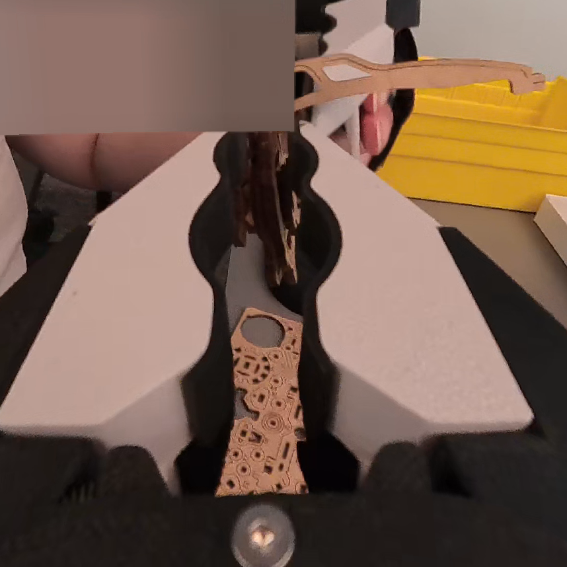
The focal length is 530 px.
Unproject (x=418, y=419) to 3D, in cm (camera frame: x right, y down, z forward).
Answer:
(1.6, 1.5, 7.0)

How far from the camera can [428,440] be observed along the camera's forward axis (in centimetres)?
6.9

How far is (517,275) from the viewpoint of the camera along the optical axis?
1.613ft

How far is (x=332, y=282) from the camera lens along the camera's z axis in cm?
8.6

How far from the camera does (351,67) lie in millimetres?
157

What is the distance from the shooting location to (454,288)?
0.279ft

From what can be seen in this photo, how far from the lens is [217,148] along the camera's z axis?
0.375 ft

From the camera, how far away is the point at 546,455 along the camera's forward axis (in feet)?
0.22

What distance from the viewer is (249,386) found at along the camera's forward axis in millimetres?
350

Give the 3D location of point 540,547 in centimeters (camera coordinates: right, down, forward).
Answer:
(2.4, 2.3, 5.7)

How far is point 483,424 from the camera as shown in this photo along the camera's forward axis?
7.0 centimetres
